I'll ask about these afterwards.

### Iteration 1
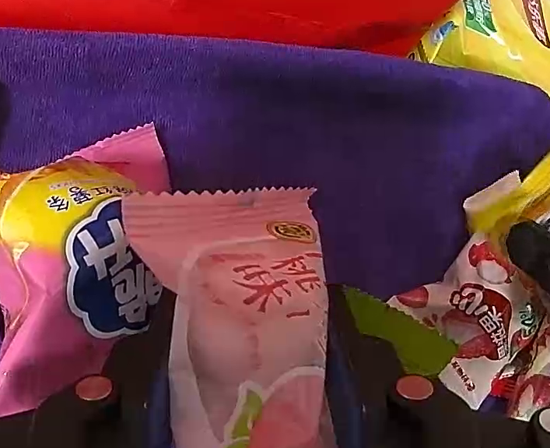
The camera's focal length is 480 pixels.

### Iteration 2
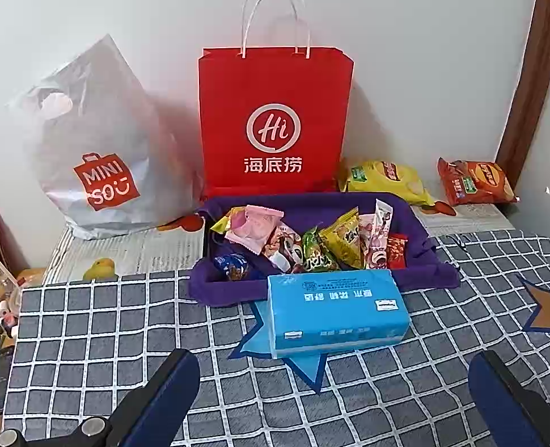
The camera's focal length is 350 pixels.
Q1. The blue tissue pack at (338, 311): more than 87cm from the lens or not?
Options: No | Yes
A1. No

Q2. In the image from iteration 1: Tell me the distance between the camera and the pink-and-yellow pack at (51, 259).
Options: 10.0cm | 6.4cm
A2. 10.0cm

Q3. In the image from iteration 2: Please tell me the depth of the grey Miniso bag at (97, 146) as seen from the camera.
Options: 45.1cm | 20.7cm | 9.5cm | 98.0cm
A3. 45.1cm

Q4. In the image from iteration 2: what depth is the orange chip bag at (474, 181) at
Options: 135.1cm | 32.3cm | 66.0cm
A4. 66.0cm

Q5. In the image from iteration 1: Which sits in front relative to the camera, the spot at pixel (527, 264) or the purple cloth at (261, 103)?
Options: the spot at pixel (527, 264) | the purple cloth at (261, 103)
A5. the spot at pixel (527, 264)

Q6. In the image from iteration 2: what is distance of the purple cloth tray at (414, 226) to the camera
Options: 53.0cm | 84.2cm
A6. 53.0cm

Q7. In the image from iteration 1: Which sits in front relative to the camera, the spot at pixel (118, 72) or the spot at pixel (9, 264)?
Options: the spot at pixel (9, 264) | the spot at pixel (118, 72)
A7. the spot at pixel (9, 264)

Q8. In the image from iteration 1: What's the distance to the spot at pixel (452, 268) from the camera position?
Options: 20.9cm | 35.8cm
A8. 20.9cm

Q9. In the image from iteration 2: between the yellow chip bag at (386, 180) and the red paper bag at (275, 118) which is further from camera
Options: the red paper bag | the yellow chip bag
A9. the yellow chip bag

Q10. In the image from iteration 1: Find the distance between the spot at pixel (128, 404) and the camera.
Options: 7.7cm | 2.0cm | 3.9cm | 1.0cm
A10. 7.7cm

